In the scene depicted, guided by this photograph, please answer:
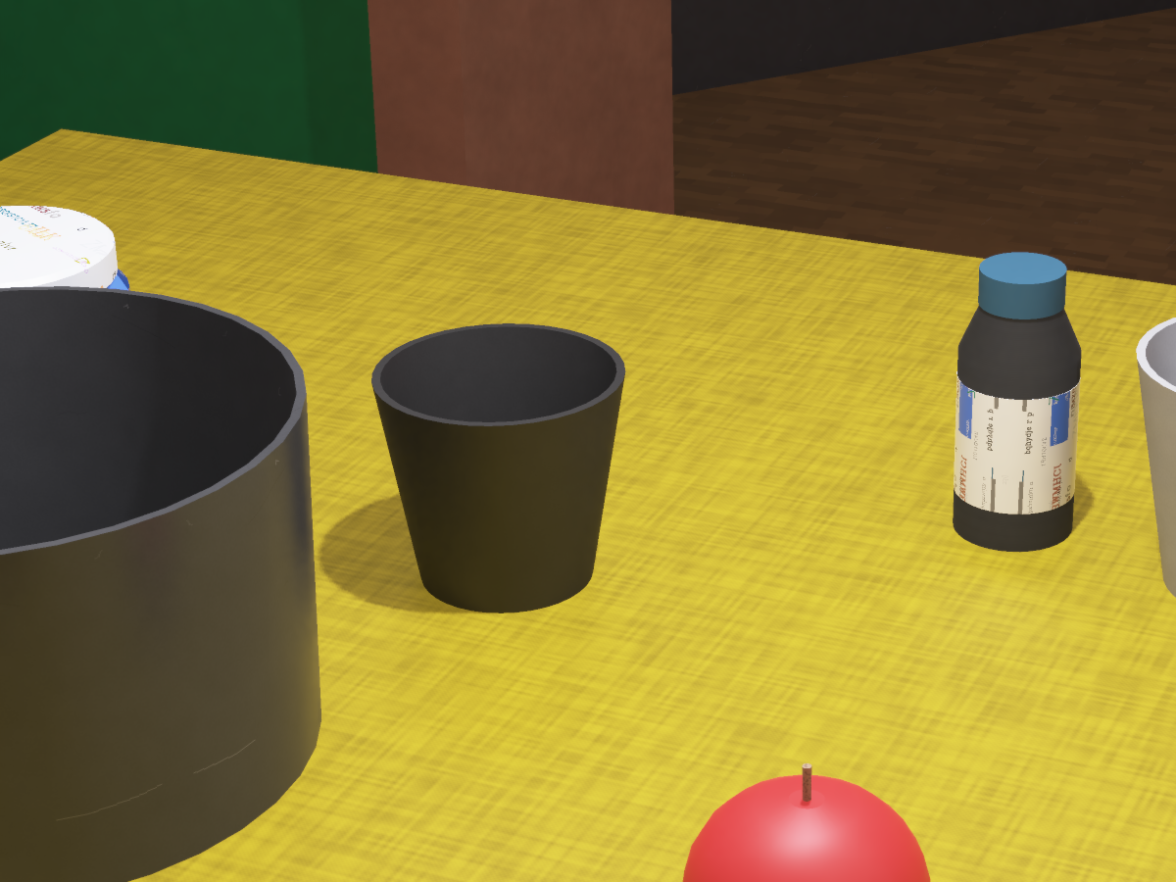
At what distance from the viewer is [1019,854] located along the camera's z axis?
32.91 inches

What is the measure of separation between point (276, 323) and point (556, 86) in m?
1.376

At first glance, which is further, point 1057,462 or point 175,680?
point 1057,462

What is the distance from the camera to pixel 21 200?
136.6 centimetres

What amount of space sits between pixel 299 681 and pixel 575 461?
0.133m

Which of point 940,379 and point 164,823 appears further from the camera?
point 940,379

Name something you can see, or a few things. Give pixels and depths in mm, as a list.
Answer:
- cup [503, 479]: 946 mm

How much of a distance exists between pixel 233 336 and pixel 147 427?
0.059m

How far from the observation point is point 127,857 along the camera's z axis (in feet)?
2.729

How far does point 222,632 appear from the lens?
2.714ft

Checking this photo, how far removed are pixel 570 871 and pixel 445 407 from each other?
0.751 feet

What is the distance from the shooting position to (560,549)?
0.970 metres

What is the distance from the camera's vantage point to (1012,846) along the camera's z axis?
840mm

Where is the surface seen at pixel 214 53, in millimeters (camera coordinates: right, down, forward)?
(-442, -458, 3368)

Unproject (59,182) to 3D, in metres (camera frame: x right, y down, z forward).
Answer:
(-0.258, -0.126, 1.387)

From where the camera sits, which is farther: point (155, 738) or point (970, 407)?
point (970, 407)

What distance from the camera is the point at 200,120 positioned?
11.206ft

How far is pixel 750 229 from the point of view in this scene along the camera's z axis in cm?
130.4
